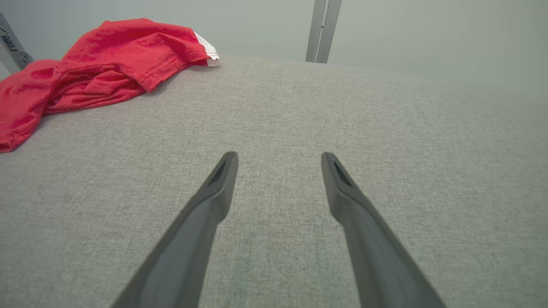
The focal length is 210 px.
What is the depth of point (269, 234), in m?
0.147
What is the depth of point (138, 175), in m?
0.173
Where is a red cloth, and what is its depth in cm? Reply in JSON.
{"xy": [126, 56], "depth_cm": 24.7}
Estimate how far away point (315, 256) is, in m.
0.138
